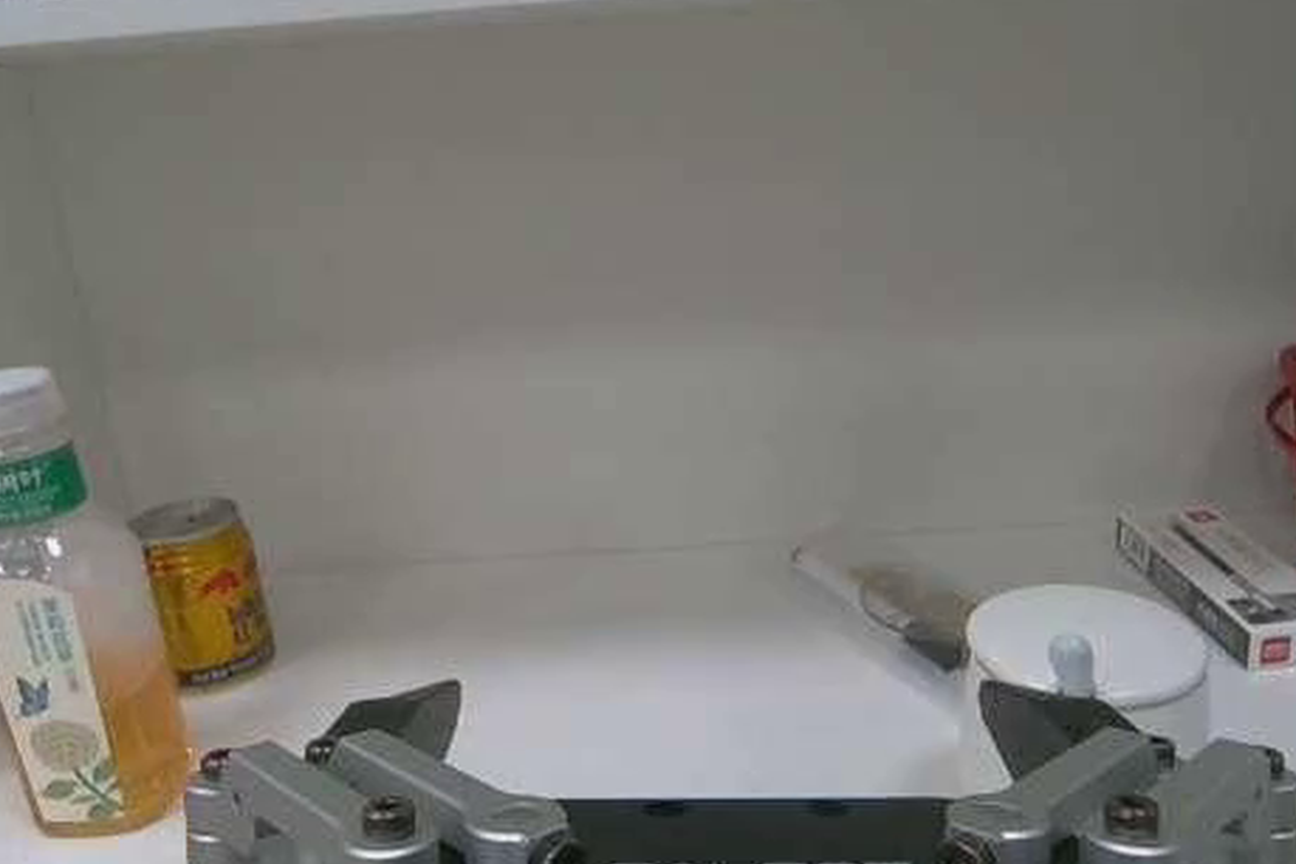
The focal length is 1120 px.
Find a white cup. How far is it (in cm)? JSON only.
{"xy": [1080, 662], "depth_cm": 36.1}
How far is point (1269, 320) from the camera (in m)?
0.677
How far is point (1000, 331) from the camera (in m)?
0.681
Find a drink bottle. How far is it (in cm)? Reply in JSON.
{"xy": [57, 602], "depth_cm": 45.0}
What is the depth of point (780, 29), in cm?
62.2
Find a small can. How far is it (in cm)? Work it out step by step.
Position in the image: (204, 591)
Endpoints: (182, 505), (234, 675)
Span in pixels = √((234 − 182)² + (675 − 505)²) = 178 px
Physical span ≈ 9.6 cm
Depth = focal length × physical span / span in pixels = 1120 × 9.6 / 178 = 60.4 cm
